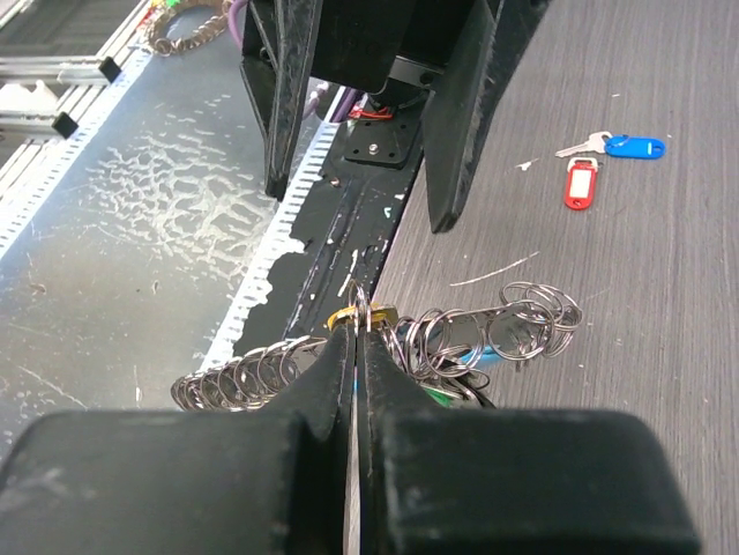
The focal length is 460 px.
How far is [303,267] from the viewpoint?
42.9 cm

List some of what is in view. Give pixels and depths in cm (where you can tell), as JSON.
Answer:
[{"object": "blue-tagged key", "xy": [633, 147], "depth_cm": 40.6}, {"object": "silvery keyring", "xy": [363, 311]}, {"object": "green tag", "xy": [442, 398]}, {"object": "red-tagged key", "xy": [581, 183], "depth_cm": 40.0}]

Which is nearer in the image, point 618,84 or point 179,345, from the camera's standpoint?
point 179,345

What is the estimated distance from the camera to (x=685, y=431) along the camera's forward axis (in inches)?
11.69

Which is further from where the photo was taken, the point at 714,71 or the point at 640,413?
the point at 714,71

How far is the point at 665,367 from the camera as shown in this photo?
1.045 ft

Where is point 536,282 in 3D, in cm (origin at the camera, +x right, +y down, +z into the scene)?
(14.2, 0.0, 37.1)

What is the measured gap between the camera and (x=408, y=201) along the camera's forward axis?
44.0 cm

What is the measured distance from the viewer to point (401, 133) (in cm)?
47.5

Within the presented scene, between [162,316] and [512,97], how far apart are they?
16.56 inches

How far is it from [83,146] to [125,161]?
0.090 meters

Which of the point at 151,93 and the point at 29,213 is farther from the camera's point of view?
the point at 151,93

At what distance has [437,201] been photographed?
0.516 ft

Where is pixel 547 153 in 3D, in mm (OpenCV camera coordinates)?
(176, -123, 429)

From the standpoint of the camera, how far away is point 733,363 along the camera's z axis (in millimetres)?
309

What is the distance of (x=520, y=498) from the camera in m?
0.031

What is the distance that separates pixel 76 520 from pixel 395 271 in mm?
381

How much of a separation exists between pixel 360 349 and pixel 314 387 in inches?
1.19
